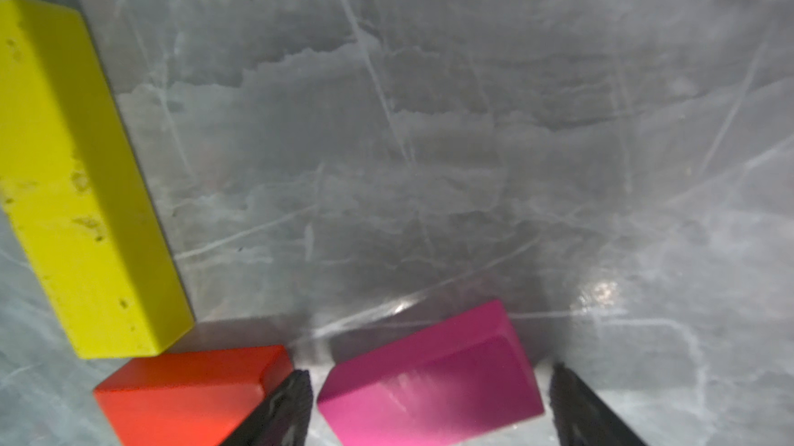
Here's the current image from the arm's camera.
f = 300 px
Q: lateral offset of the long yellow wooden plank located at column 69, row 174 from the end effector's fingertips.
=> Just about 8.9cm to the left.
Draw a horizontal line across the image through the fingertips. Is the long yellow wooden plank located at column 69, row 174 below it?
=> No.
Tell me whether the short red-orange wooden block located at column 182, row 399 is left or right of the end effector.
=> From what I can see, left.
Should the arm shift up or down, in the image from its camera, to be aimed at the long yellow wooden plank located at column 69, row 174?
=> Shift up.
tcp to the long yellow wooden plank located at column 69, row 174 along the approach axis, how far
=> Something like 1.0cm.
